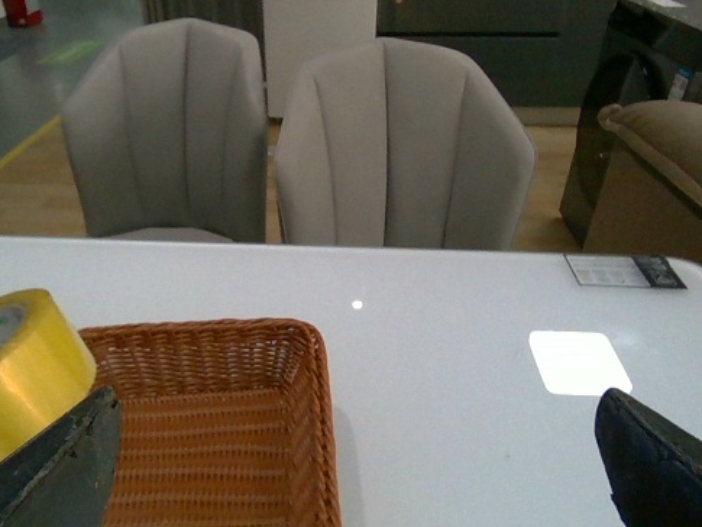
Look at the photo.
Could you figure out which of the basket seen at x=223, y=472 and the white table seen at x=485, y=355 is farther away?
the white table
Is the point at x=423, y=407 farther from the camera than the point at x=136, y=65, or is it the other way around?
the point at x=136, y=65
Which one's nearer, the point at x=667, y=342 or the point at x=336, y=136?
the point at x=667, y=342
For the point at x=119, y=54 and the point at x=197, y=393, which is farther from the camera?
the point at x=119, y=54
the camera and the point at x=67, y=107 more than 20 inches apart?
yep
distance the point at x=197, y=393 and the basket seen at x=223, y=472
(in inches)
about 4 inches
